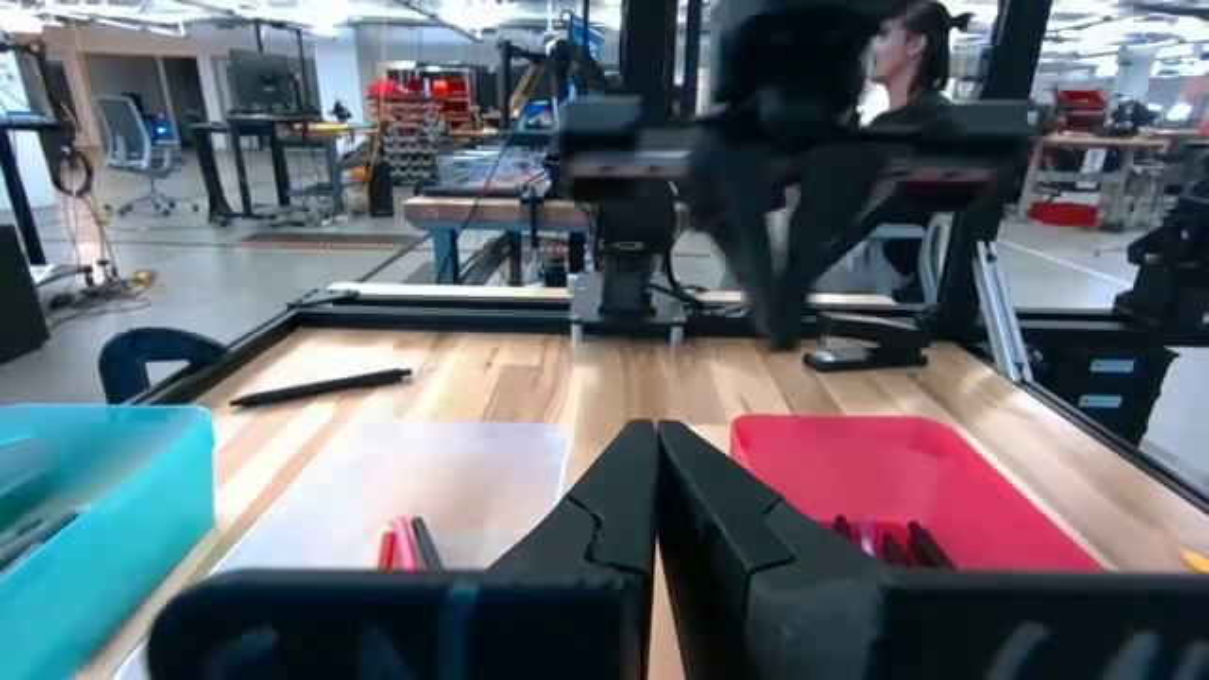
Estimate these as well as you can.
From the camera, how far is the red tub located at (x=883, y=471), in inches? Roughly 14.3 inches from the viewpoint.
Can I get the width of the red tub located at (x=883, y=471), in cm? Approximately 7.0 centimetres.
